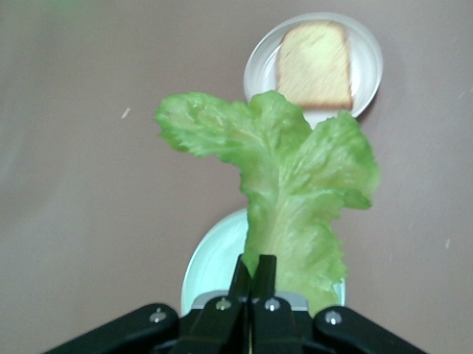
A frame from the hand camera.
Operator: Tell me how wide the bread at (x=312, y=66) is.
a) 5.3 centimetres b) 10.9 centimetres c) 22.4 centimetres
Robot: b
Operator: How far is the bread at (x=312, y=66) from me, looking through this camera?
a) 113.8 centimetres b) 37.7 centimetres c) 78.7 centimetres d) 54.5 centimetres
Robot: d
